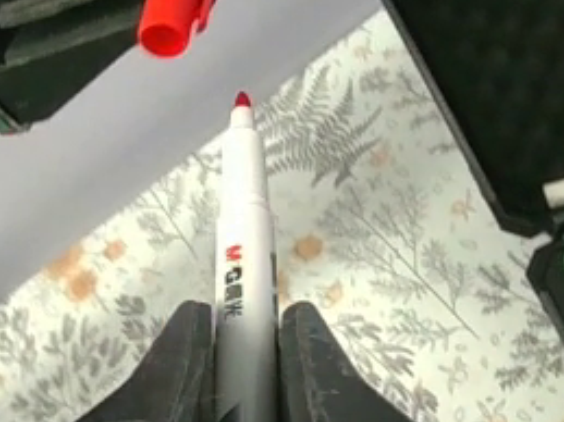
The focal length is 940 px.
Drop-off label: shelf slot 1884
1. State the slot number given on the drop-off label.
Slot 1884
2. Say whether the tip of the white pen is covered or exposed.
The pen's tip is exposed.
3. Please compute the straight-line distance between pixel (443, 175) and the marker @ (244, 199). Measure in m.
Approx. 0.481 m
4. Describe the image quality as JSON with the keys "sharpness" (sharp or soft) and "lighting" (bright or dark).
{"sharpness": "soft", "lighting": "bright"}
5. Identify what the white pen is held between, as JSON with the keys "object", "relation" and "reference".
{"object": "white pen", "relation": "between", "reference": "dark gripper fingers"}
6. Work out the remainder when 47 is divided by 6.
5
